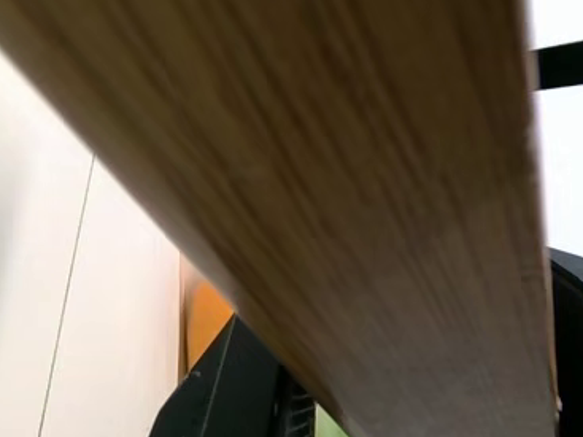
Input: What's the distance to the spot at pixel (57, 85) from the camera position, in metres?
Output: 0.045 metres
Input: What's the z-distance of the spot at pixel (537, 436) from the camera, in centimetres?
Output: 6.8 centimetres
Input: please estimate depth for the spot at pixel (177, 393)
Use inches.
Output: 2.7 inches
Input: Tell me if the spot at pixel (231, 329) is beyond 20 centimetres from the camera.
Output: No
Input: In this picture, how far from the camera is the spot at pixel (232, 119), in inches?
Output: 1.7 inches
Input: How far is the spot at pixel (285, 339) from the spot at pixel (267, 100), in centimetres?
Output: 2.7 centimetres
